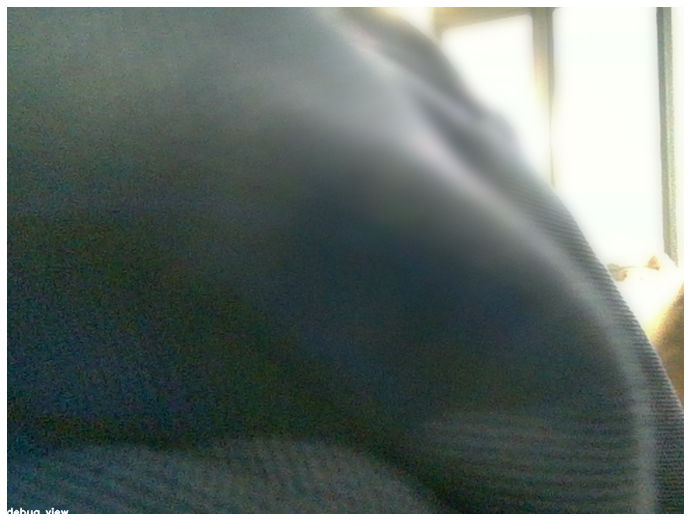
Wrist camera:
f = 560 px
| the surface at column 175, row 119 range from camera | 2.5 in |
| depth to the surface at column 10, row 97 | 2.4 in |
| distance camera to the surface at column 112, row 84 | 2.4 in |
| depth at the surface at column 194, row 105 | 2.5 in |
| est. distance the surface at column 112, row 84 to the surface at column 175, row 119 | 0.3 in |
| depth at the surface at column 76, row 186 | 2.4 in |
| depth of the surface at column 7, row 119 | 2.4 in |
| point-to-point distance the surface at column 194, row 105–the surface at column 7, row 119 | 0.8 in |
